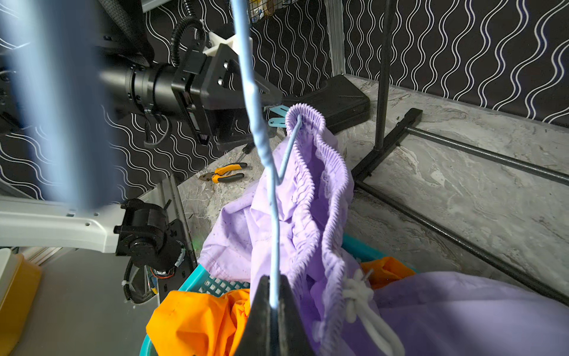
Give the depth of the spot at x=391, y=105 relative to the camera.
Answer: Estimated at 58.4 cm.
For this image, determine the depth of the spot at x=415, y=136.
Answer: Estimated at 48.1 cm.
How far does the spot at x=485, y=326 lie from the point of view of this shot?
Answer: Estimated at 15.0 cm.
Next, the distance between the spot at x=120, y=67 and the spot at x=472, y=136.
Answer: Best guess: 62.7 cm.
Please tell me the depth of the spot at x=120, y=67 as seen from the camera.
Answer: 20.7 cm.
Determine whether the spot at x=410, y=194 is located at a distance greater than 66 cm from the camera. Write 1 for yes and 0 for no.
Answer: 0
